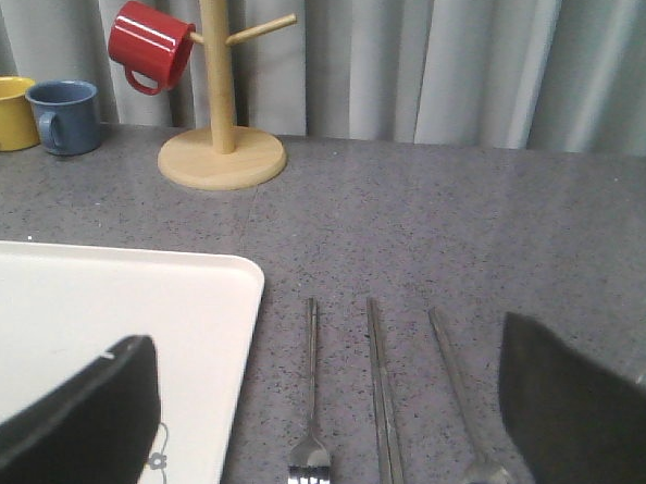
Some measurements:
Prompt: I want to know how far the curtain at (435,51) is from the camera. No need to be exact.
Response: That's 63 cm.

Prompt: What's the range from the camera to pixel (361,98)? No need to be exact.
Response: About 68 cm from the camera.

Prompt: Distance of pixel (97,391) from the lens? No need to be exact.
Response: 9 cm or so.

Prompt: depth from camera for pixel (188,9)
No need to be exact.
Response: Its depth is about 64 cm.

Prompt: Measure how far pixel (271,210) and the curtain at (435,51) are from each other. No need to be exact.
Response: roughly 28 cm

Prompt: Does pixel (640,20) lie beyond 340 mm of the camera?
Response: yes

